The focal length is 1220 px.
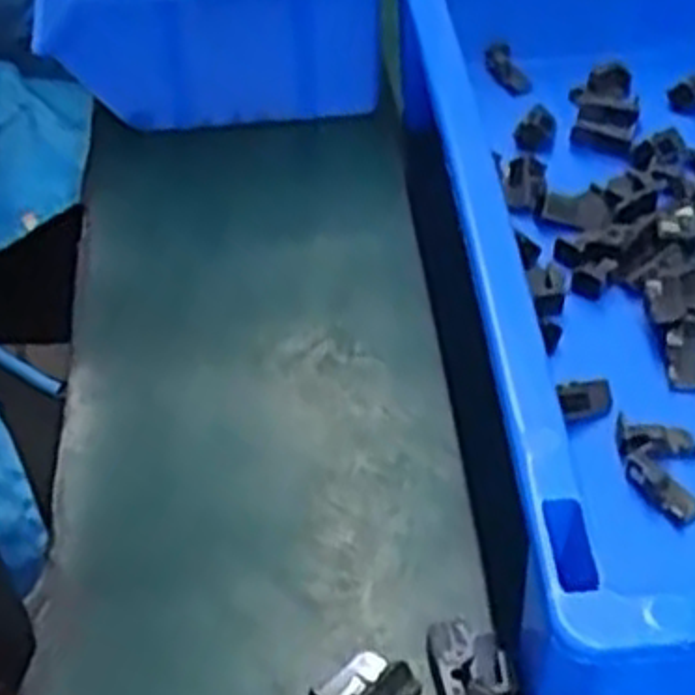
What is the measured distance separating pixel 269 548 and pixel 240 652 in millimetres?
33

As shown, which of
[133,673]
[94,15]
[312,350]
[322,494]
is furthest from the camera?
[94,15]

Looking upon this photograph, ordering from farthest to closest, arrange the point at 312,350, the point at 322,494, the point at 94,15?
the point at 94,15 → the point at 312,350 → the point at 322,494

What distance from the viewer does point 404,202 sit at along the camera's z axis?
448mm

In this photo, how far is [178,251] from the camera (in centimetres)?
42.5

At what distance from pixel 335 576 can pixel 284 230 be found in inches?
6.02

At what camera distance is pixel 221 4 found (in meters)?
0.438

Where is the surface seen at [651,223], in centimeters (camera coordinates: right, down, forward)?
(9.8, -4.0, 39.5)

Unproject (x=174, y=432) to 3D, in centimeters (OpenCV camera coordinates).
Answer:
(-5.2, 2.6, 36.6)

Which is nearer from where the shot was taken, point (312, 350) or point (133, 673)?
point (133, 673)

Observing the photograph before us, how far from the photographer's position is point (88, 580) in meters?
0.328

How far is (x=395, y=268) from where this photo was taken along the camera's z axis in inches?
16.68

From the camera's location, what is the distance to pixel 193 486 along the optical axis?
0.351 metres

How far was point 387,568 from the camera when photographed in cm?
33.1

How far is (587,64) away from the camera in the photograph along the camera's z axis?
18.36 inches

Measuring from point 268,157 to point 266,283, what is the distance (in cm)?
7.2

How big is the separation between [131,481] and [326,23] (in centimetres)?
19.3

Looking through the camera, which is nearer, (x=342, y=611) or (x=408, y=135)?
(x=342, y=611)

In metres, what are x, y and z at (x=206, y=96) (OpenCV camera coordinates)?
(-0.054, -0.096, 0.465)

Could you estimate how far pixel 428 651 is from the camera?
303mm

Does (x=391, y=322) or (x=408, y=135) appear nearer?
(x=391, y=322)

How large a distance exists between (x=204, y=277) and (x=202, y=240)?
0.066 ft

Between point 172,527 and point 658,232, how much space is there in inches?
7.12
